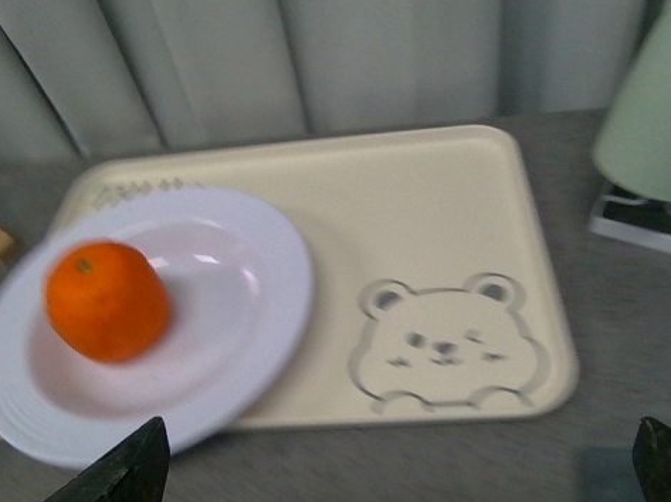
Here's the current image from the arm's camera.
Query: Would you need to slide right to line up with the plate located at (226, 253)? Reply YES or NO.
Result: NO
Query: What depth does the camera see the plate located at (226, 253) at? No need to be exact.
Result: 0.43 m
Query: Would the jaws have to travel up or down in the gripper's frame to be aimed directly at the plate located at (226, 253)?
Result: down
